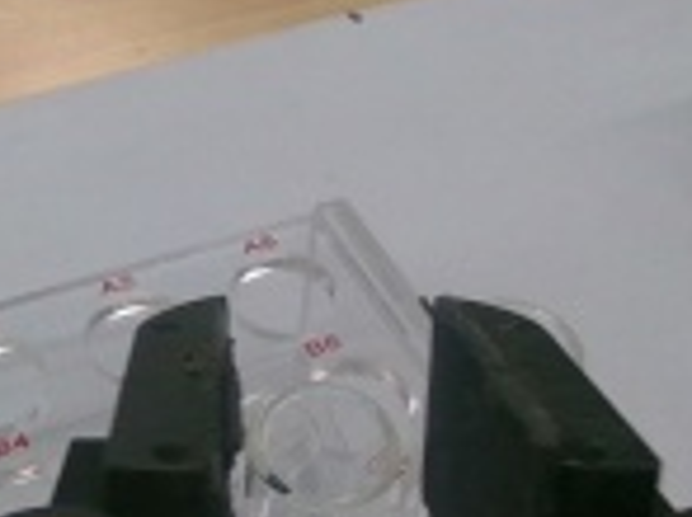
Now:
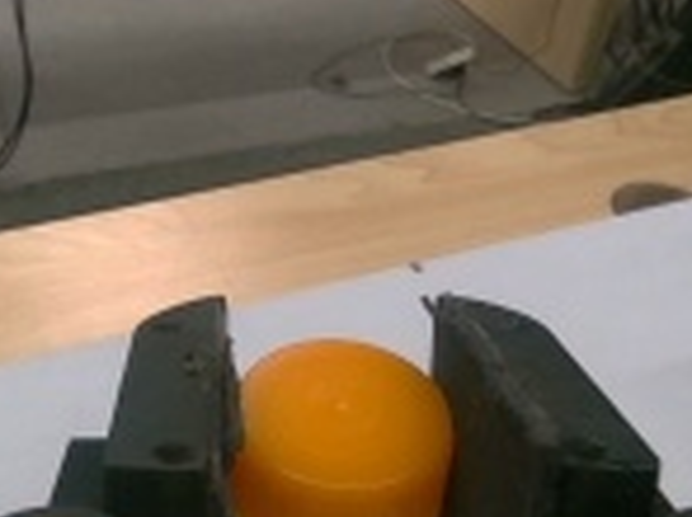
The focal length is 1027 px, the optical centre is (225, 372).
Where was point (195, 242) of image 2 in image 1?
[102, 11]
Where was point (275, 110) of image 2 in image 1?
out of view
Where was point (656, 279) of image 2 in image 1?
[639, 20]
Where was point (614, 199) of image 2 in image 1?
out of view
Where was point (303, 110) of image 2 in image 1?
out of view
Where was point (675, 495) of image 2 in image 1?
[659, 253]
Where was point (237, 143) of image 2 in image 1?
out of view
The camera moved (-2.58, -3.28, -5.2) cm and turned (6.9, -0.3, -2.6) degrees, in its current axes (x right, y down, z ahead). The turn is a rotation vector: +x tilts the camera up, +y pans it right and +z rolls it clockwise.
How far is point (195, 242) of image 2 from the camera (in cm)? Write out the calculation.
Match in image 1: (102, 11)
Lens distortion: small
Without the rotation = (102, 11) rotated by (-6.9, 0.3, 2.6) degrees = (125, 140)
Parallax in y = 140 − 242 = -102 px
Pixels from centre = 140 − 372 = -232 px
Depth = (focal length × move down − pixels from centre × move ahead) ÷ parallax = (1027 × (-3.28) − (-232) × (-5.2)) ÷ (-102) = (-3368.56 − 1206.4) ÷ (-102) = -4574.96 ÷ (-102) = 44.9 cm
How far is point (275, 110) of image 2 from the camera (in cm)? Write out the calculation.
Match in image 1: out of view, so can't triangulate
Depth by eye ≈ 179.4 cm
